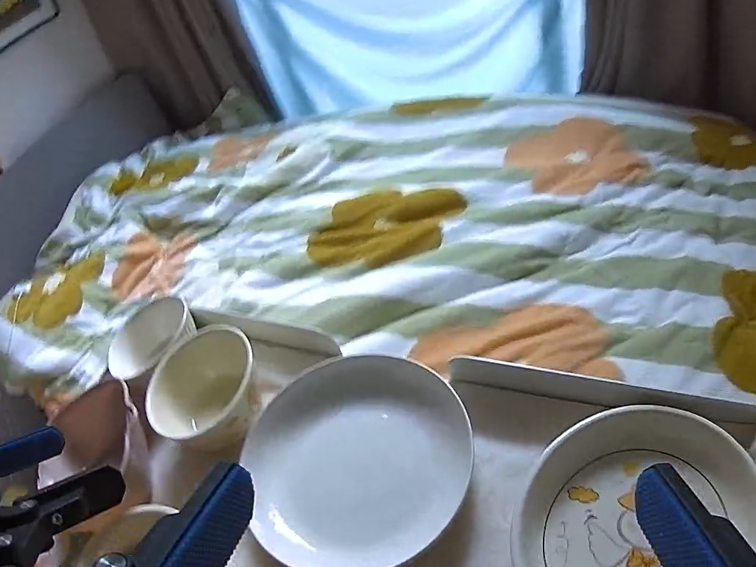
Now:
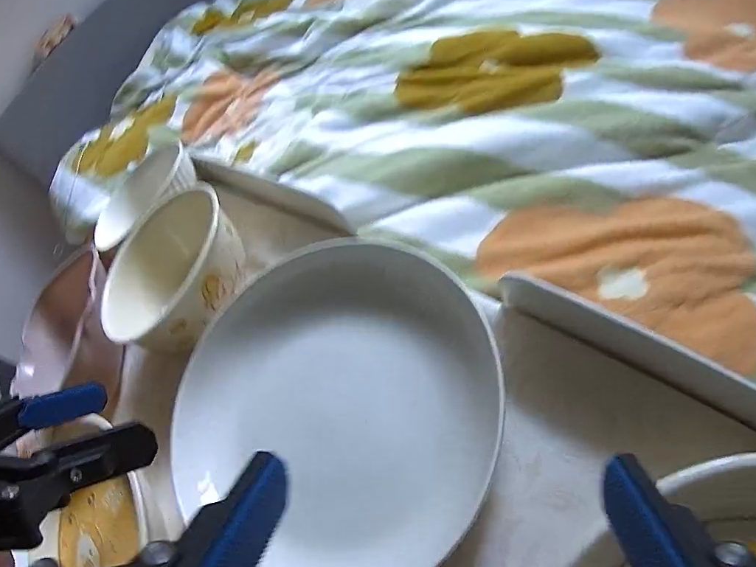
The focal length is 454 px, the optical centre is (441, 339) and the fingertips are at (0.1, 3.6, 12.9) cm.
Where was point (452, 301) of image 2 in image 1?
[424, 378]
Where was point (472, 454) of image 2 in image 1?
[456, 462]
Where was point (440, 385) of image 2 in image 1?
[426, 430]
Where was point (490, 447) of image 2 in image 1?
[468, 455]
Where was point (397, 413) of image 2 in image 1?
[403, 450]
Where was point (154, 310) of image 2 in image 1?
[186, 421]
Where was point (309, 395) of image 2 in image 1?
[337, 454]
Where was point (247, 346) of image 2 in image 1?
[286, 433]
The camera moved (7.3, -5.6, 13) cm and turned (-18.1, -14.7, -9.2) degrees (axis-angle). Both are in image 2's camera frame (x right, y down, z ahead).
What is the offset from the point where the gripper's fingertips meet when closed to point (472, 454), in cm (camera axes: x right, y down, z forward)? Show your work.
In image 1: (456, 462)
Lens distortion: small
Without the rotation = (456, 462) rotated by (18.1, 14.7, 9.2) degrees = (565, 328)
Shift in y = 328 - 454 = -126 px
Pixels from centre = 328 - 339 = -11 px
Depth = (focal length × move down - pixels from centre × move ahead) / shift = (454 × (-5.6) - (-11) × 13) / (-126) = (-2542.4 - (-143)) / (-126) = -2399.4 / (-126) = 19.0 cm
Right of the camera = (x - centre x) × depth / focal length = (472 - 441) × 19.0 / 454 = 1.3 cm
Down from the camera = (y - centre y) × depth / focal length = (454 - 339) × 19.0 / 454 = 4.8 cm
From the fingertips = (right, down, depth) - fingertips = (1.3, 4.8, 19.0) - (0.1, 3.6, 12.9) = (1.2, 1.2, 6.1) cm
Between the fingers? no
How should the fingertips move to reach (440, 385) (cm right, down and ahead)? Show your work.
In image 1: (426, 430)
Lens distortion: small
Without the rotation = (426, 430) rotated by (18.1, 14.7, 9.2) degrees = (541, 291)
Shift in x = 541 - 440 = 101 px
Pixels from centre = 541 - 441 = 100 px
Depth = (focal length × move right - pixels from centre × move ahead) / shift = (454 × 7.3 - 100 × 13) / 101 = (3314.2 - 1300) / 101 = 2014.2 / 101 = 19.9 cm
Right of the camera = (x - centre x) × depth / focal length = (440 - 441) × 19.9 / 454 = 0.0 cm
Down from the camera = (y - centre y) × depth / focal length = (385 - 339) × 19.9 / 454 = 2.0 cm
From the fingertips = (right, down, depth) - fingertips = (0.0, 2.0, 19.9) - (0.1, 3.6, 12.9) = (-0.1, -1.6, 7.0) cm
Between the fingers? no
